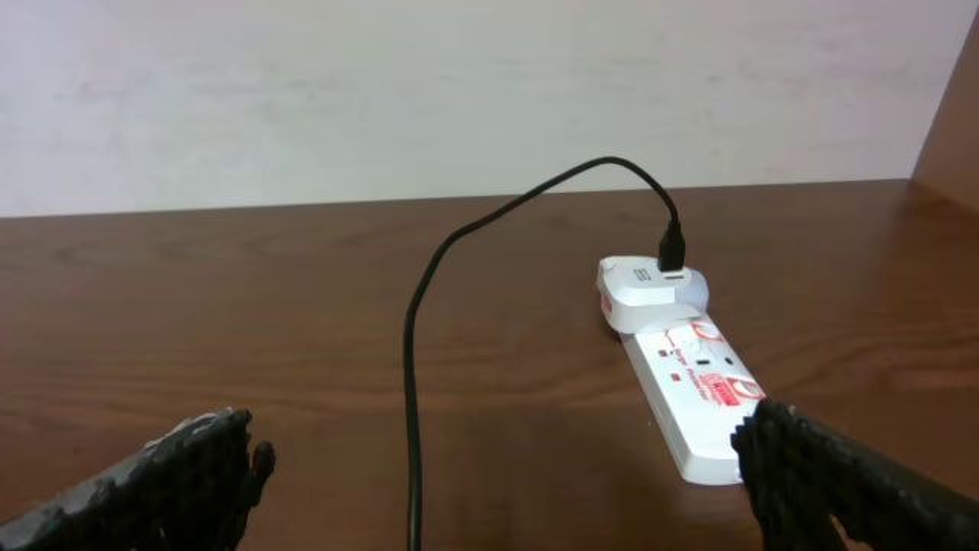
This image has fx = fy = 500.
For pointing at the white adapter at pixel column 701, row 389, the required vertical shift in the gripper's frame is down.
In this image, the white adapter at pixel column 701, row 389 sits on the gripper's right.
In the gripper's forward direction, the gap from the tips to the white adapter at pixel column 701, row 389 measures 6.7 inches.
